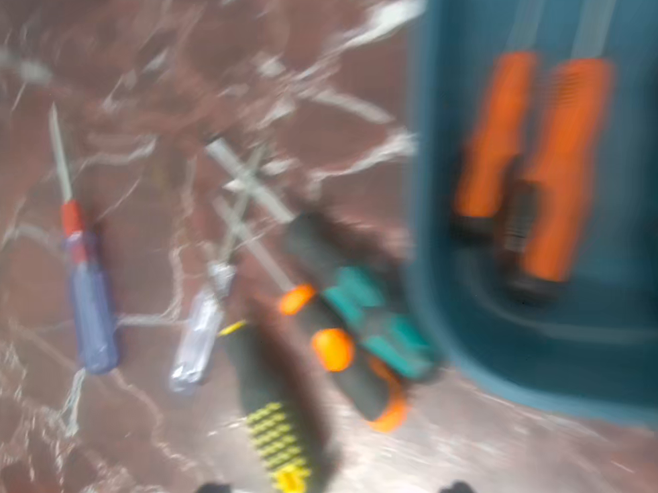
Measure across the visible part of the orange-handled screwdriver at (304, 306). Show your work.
Real size ≈ 15.6 cm
Endpoints: (216, 198), (400, 423)
Size in pixels = √((400 - 216)² + (423 - 198)²) = 291 px
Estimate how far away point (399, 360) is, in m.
0.208
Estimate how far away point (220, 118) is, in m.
0.272
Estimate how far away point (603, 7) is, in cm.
20.8
